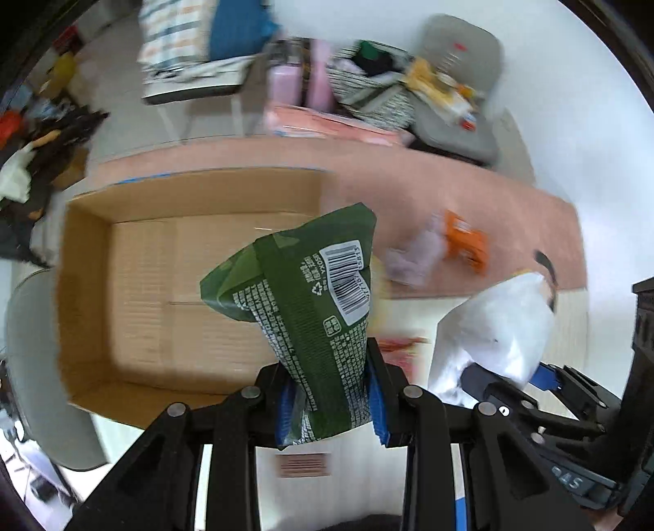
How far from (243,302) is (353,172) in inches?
12.69

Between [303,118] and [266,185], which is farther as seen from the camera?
[303,118]

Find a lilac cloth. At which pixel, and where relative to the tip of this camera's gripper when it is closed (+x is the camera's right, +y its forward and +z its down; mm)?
[413,262], offset (124, 218, -57)

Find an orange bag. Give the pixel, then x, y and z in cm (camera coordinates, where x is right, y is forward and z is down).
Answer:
(466,240), at (21.8, 35.0, -5.8)

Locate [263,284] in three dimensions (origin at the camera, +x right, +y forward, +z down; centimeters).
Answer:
(-2.2, 8.3, 0.2)

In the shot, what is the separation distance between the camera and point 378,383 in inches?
3.25

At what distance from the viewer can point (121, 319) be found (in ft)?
0.877

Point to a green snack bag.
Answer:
[311, 301]

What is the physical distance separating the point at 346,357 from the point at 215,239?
0.896ft

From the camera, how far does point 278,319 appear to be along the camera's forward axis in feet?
0.277

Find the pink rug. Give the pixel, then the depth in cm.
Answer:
(491, 211), 39.5 cm

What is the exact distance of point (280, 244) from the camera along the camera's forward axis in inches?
3.45

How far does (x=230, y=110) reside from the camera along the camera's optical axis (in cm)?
103.4

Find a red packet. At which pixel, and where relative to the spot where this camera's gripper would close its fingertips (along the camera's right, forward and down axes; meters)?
[399,345], offset (0.096, 0.192, 0.058)

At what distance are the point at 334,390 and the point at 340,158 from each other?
1.119 feet

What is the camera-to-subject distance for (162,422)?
56 millimetres

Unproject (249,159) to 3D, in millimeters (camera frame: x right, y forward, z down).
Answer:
(-116, 326, -172)

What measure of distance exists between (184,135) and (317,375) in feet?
4.550

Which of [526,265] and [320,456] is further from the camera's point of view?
[526,265]

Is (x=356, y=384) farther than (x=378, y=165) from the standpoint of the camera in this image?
No

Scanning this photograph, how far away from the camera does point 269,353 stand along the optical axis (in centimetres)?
30.4

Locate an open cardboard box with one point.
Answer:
[82,286]

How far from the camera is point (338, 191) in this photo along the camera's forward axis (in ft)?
1.132
